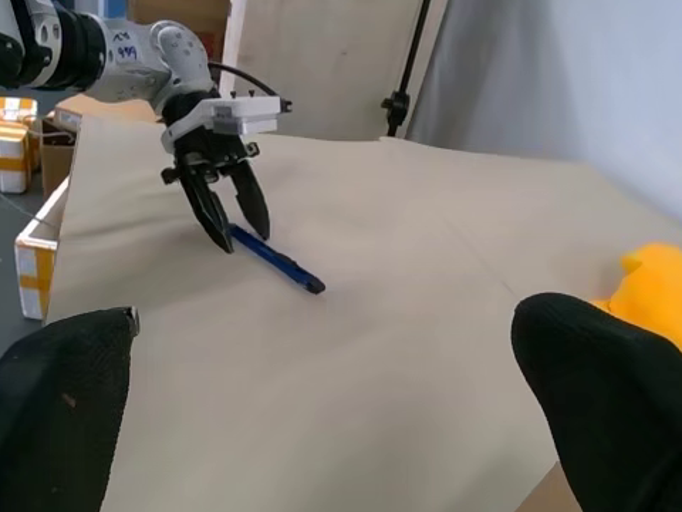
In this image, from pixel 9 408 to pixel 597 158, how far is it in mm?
1105

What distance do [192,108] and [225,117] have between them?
4.8 centimetres

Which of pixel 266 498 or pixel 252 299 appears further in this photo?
pixel 252 299

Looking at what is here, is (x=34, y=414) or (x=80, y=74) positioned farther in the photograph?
(x=80, y=74)

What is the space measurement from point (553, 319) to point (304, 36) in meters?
1.034

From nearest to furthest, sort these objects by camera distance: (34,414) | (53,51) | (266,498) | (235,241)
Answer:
(34,414)
(266,498)
(53,51)
(235,241)

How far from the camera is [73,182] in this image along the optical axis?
0.504 metres

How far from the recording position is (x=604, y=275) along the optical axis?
595 mm

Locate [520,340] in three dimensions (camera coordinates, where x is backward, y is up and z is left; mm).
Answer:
(-97, -14, -31)

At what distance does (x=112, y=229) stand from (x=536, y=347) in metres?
0.425

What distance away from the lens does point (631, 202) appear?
0.829 metres

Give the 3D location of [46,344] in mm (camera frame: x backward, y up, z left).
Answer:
(-70, -12, 39)

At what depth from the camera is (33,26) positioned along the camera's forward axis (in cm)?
34.9

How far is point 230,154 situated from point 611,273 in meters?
0.413

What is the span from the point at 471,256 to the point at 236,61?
660mm

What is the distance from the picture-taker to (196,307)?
0.398 meters

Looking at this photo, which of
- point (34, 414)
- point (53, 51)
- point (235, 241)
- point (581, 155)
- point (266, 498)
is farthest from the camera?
point (581, 155)

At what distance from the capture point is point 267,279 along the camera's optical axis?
1.465ft

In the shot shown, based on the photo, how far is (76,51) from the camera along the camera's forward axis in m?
0.384

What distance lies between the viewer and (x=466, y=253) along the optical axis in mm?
568

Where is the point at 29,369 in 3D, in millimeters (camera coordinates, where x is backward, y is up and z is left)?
(-66, -14, 38)

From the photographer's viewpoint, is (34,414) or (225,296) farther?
(225,296)

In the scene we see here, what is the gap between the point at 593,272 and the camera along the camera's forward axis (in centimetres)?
59.5
